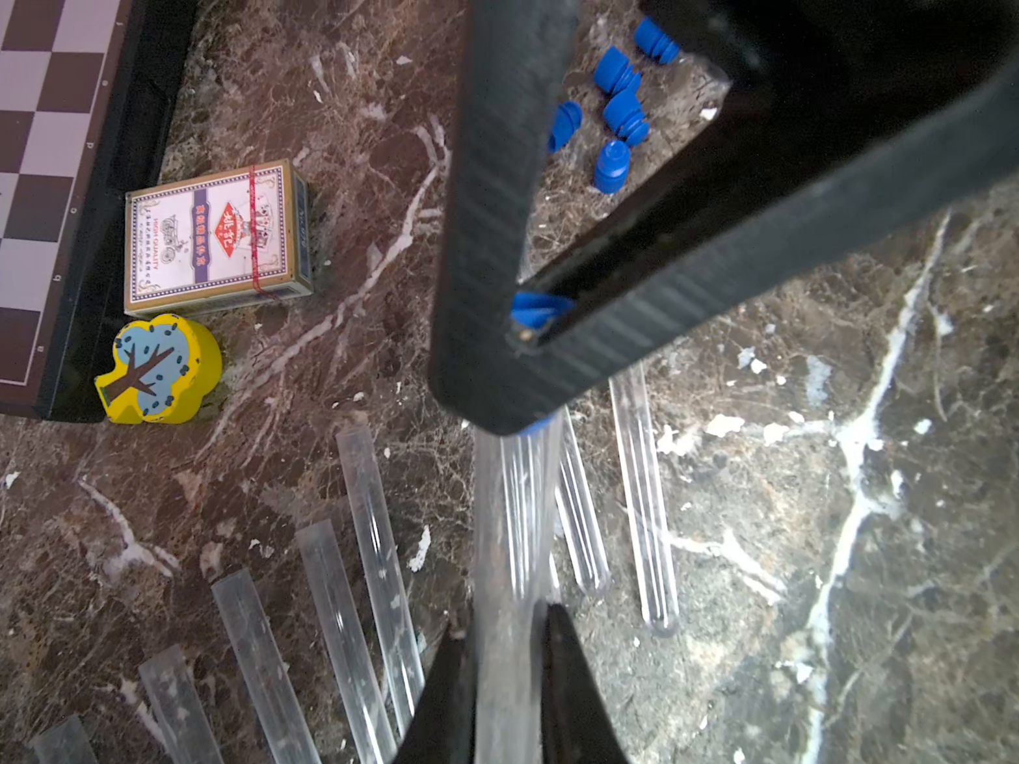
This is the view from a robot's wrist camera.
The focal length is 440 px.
the yellow tree-shaped toy est. width = 0.051 m
the yellow tree-shaped toy depth (from camera) = 0.209 m
the card box observed depth = 0.211 m
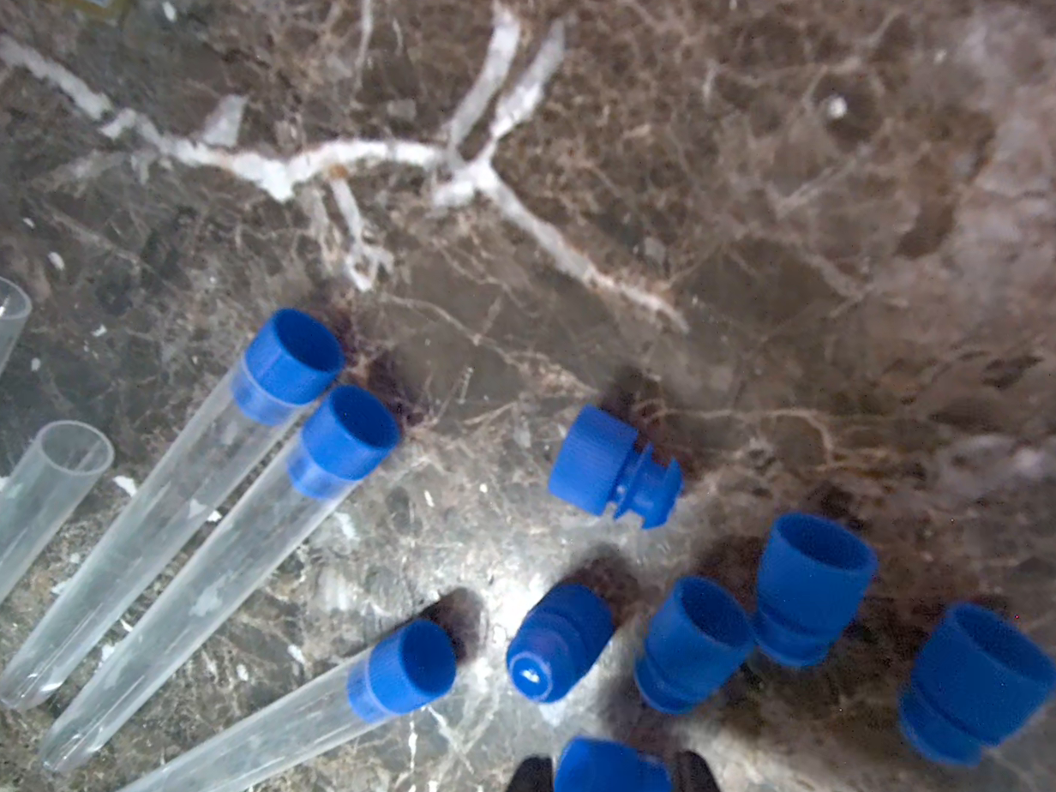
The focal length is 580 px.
the loose stoppers est. width = 0.015 m
the loose stoppers depth (from camera) = 0.092 m
